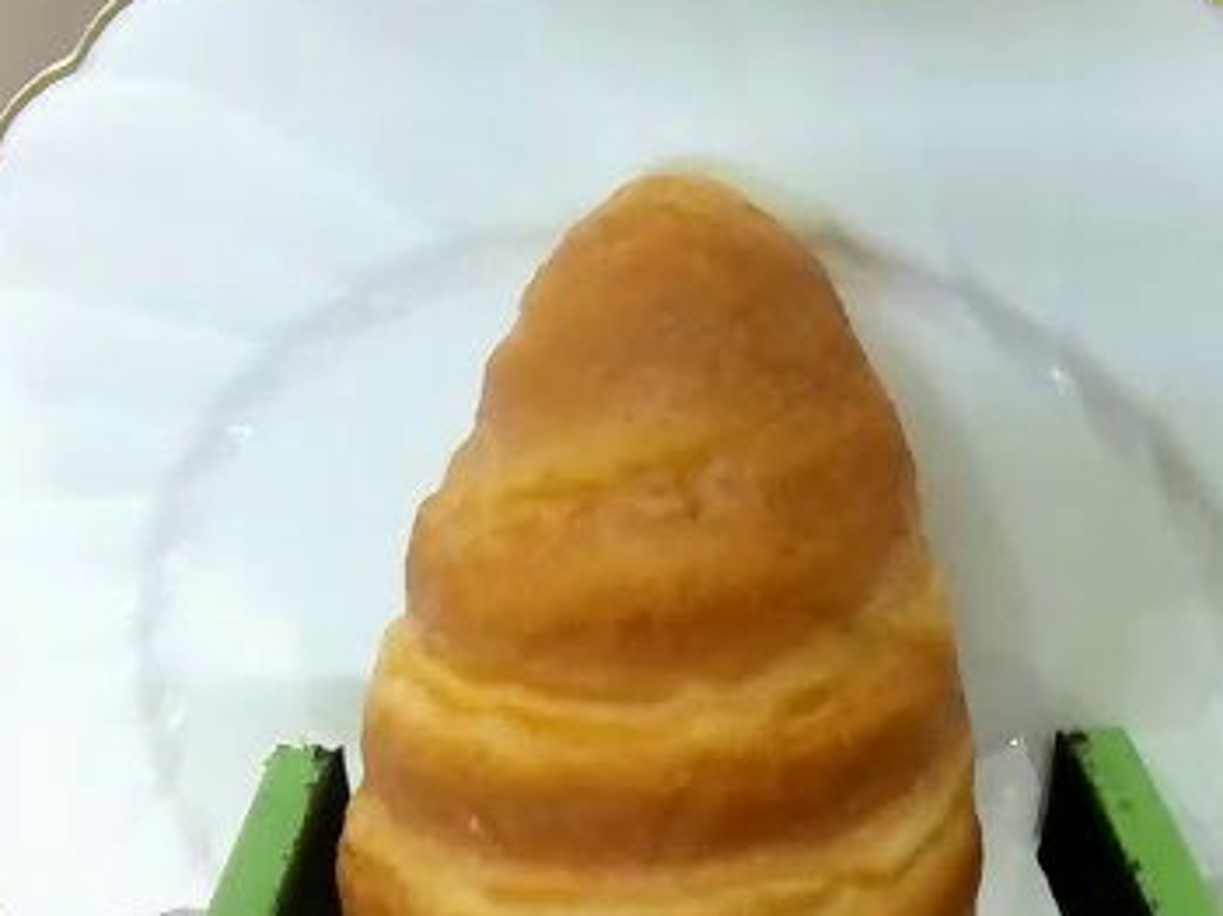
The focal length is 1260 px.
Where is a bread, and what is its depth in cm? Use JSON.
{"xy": [672, 714], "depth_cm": 10.5}
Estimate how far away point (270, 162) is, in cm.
12.2
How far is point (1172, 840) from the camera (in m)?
0.11
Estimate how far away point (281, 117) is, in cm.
12.0
